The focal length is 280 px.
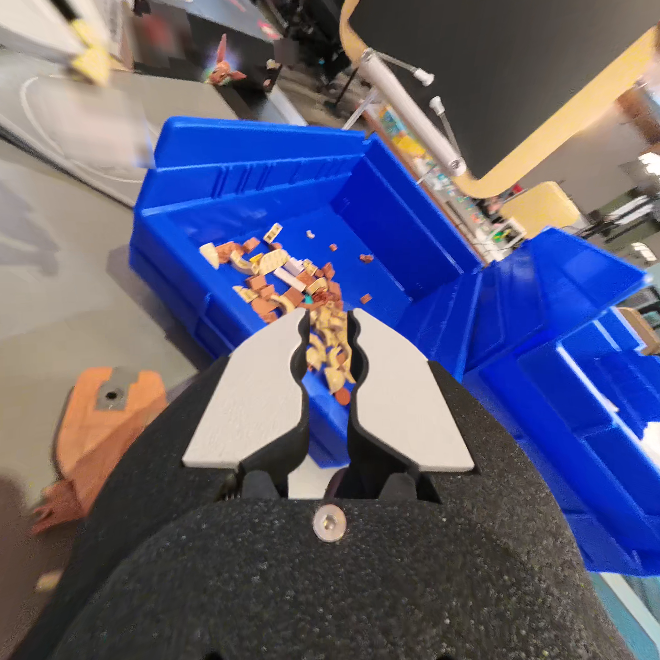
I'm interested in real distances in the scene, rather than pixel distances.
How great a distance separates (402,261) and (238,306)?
281mm

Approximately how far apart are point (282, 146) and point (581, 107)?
401 mm

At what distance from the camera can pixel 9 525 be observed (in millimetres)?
130

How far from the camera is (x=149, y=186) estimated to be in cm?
15.1

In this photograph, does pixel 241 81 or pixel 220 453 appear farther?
pixel 241 81

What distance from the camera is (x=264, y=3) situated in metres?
3.290

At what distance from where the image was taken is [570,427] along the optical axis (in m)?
0.181

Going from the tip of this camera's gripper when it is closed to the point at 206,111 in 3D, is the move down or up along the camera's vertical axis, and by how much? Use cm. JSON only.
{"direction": "up", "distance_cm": 28.8}

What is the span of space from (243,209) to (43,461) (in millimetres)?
207

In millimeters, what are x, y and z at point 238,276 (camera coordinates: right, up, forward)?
(-80, 47, 241)

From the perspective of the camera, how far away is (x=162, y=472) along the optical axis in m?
0.060

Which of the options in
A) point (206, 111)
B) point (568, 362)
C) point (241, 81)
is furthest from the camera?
point (241, 81)

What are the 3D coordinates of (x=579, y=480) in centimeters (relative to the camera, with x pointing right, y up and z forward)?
(17.9, -10.8, 19.9)

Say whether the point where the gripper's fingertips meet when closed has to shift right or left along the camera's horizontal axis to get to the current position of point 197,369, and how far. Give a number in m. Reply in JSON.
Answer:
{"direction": "left", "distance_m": 0.102}

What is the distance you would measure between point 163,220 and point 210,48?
369 millimetres

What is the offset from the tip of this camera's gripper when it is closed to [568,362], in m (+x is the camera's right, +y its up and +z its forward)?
(0.145, -0.028, 0.024)

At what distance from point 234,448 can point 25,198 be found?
0.266m

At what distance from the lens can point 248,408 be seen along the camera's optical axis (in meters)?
0.076

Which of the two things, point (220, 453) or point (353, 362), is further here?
point (353, 362)

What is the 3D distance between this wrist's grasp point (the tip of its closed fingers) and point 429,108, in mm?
415

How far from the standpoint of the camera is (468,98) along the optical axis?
0.374 metres

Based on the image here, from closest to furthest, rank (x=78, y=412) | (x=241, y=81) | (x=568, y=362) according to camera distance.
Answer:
(x=78, y=412), (x=568, y=362), (x=241, y=81)

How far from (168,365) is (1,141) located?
8.23 inches

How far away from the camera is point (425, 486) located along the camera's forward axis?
62mm

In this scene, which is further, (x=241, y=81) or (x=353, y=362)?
(x=241, y=81)

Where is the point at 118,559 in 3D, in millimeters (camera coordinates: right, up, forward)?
(-37, -40, 48)

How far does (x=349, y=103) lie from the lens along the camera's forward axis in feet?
12.093
